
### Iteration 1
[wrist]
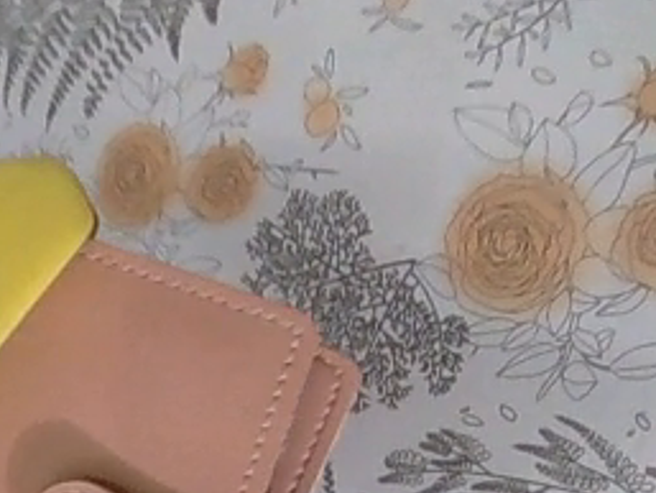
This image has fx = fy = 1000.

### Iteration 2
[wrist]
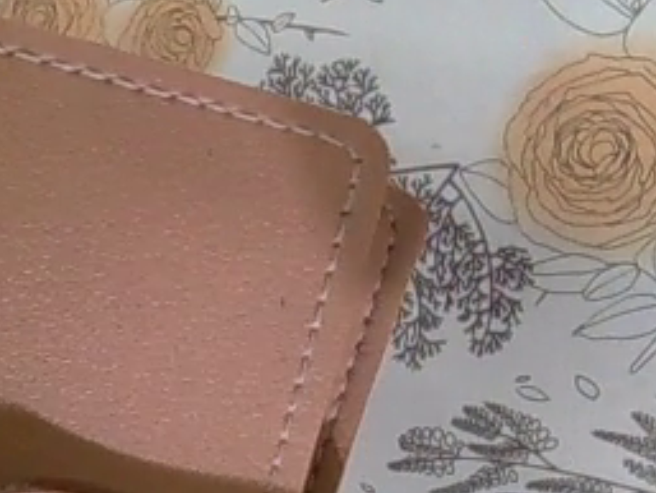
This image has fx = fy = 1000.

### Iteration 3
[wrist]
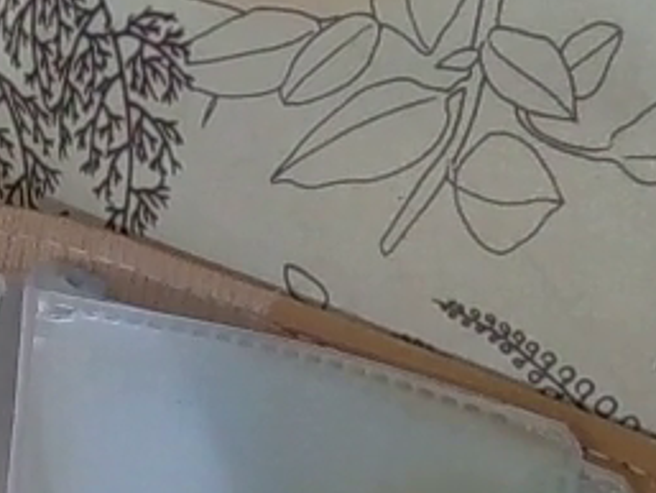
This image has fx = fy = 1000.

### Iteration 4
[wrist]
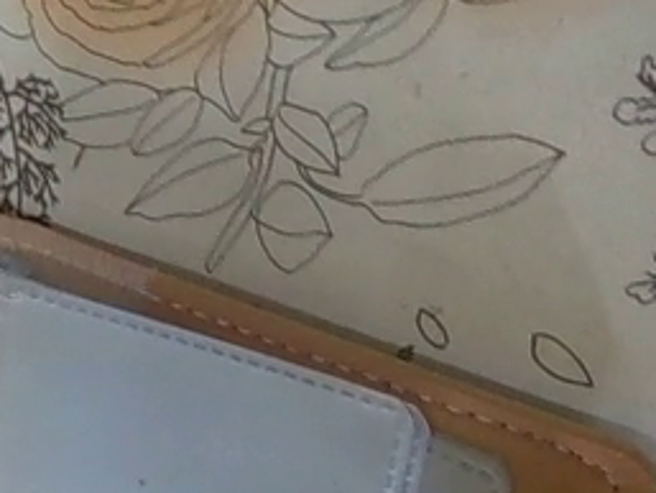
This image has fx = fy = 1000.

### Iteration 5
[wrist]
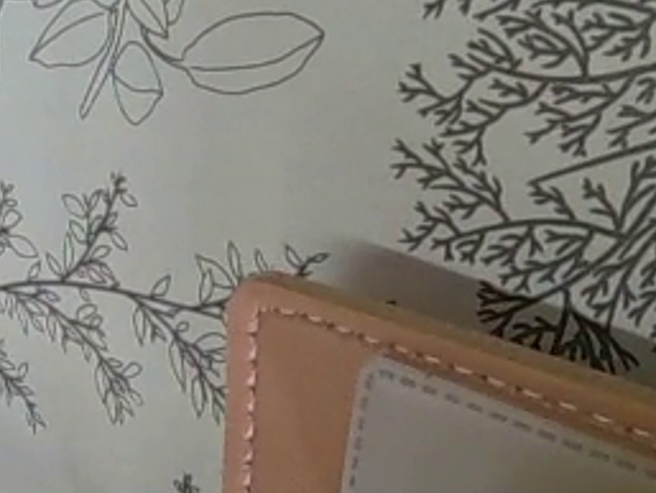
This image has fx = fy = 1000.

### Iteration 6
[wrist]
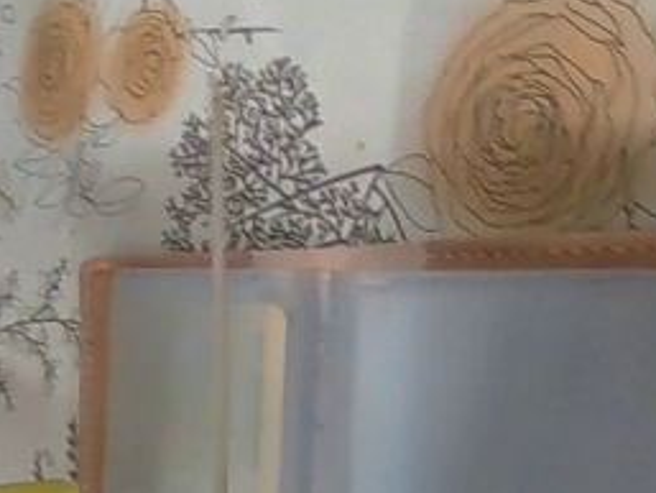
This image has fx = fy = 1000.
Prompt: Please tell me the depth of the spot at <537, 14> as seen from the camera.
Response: 15.5 cm.

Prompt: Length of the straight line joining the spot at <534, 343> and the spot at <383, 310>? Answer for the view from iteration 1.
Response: 4.7 cm.

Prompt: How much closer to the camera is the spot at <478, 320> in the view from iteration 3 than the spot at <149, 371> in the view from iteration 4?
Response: 2.6 cm.

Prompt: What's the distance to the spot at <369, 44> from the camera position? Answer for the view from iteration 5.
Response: 9.9 cm.

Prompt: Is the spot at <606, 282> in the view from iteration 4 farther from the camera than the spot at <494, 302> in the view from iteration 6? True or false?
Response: False.

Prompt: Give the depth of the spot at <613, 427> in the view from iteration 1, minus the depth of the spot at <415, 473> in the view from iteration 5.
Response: 15.0 cm.

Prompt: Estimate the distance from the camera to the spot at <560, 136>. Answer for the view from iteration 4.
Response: 9.9 cm.

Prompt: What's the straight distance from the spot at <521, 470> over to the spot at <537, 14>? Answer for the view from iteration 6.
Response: 6.8 cm.

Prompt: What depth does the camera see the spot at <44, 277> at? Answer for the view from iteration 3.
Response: 10.0 cm.

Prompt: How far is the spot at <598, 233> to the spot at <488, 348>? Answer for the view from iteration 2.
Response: 3.1 cm.

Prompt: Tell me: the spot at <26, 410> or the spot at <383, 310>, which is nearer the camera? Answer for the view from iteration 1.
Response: The spot at <26, 410>.

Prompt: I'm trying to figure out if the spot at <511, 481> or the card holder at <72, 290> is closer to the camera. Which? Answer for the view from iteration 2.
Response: The card holder at <72, 290>.

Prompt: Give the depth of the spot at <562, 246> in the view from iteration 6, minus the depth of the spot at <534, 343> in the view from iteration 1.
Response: -12.6 cm.

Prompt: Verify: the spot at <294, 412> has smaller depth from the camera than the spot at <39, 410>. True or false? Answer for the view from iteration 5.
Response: True.

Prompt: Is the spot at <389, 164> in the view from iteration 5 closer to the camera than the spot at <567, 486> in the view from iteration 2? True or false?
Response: True.

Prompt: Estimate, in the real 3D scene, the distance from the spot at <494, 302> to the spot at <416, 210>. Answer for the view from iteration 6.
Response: 2.2 cm.

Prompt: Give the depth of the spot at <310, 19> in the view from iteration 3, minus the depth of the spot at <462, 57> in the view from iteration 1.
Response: -21.2 cm.

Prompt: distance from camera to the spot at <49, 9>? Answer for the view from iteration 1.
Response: 40.8 cm.

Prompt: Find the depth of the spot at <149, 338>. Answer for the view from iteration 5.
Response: 12.9 cm.

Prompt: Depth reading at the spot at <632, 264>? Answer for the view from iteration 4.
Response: 9.8 cm.

